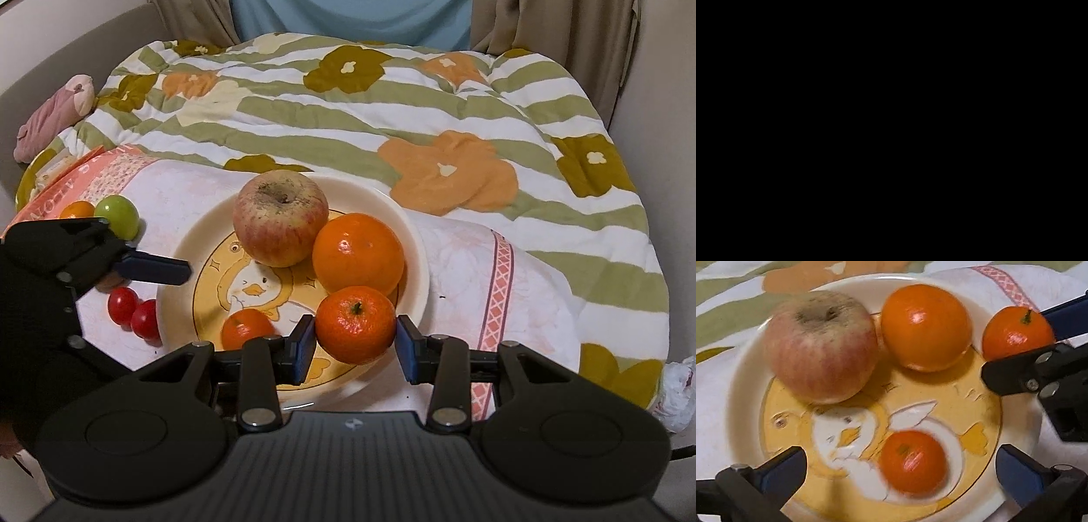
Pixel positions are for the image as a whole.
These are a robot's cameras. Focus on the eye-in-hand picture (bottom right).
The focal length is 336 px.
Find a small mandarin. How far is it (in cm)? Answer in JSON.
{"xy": [913, 459], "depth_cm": 16.6}
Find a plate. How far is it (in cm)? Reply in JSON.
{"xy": [745, 377], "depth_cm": 21.2}
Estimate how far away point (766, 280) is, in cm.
58.2
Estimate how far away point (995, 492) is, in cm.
15.4
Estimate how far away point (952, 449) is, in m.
0.20
